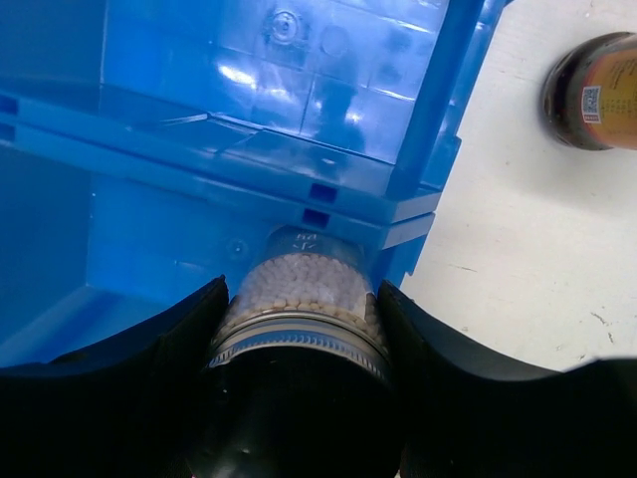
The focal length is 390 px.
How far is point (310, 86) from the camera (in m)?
0.25
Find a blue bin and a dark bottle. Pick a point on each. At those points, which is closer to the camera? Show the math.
Blue bin: pixel (332, 119), depth: about 25.6 cm
Dark bottle: pixel (589, 94), depth: about 20.2 cm
Comparison: 20.2 < 25.6
Closer: dark bottle
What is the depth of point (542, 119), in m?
0.25
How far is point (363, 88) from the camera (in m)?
0.25
